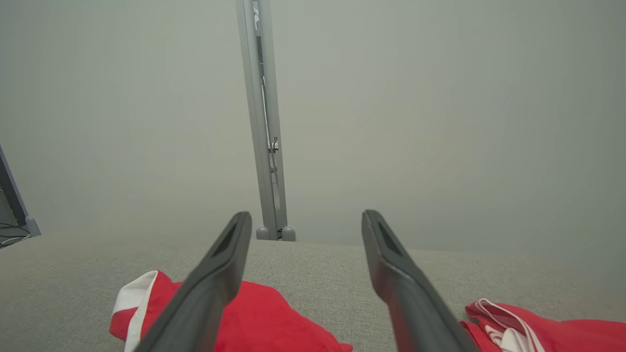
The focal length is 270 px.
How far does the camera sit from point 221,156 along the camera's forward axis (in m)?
0.740

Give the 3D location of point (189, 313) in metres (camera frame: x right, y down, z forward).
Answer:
(-0.029, 0.032, 0.063)

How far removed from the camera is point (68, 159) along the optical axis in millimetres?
834

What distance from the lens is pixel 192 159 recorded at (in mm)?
757

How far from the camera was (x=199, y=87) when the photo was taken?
0.691m

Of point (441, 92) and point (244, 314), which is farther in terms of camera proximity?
point (441, 92)

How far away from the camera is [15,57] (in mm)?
738

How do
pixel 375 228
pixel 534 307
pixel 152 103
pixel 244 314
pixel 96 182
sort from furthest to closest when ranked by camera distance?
pixel 96 182
pixel 152 103
pixel 534 307
pixel 244 314
pixel 375 228

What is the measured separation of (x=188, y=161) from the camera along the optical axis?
762mm

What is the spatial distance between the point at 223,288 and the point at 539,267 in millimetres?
470

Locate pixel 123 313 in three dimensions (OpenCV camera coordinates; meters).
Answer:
(-0.160, 0.116, 0.221)

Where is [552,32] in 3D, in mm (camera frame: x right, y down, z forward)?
(469, -282, 529)

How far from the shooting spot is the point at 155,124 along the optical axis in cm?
74.2

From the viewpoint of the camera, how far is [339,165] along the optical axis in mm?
699

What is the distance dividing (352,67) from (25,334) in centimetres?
67.9

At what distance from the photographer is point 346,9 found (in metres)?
0.591

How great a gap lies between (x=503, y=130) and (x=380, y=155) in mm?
265

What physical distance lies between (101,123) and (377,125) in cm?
78.7

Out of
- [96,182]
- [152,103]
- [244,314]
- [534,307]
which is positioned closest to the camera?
[244,314]

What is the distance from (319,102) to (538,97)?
0.460 m

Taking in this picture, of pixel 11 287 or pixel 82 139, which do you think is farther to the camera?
pixel 82 139

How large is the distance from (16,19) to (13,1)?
49 millimetres

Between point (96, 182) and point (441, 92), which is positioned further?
point (96, 182)
